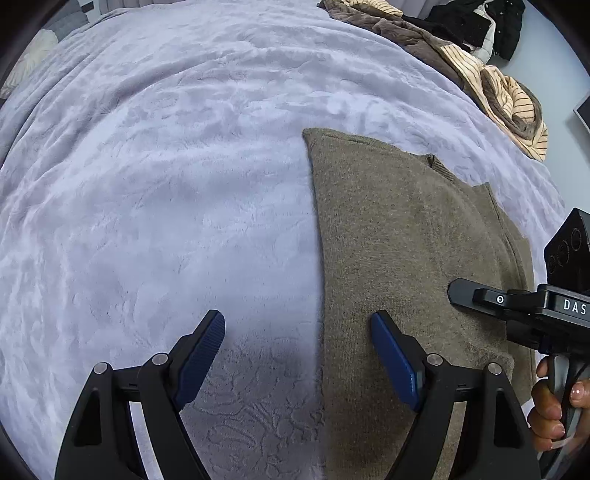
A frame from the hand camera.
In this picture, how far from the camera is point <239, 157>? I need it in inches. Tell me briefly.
Estimated at 7.0 inches.
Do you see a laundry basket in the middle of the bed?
No, there isn't one.
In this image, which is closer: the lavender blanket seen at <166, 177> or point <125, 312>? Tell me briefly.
Closer: point <125, 312>
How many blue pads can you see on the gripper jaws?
Two.
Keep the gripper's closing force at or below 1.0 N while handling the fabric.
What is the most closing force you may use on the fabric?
I may use at most 1.0 N of closing force.
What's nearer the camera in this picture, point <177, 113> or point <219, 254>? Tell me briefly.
The closer one is point <219, 254>.
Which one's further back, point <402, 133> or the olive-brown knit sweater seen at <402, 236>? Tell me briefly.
Point <402, 133> is farther.
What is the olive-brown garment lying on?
The lilac bedspread.
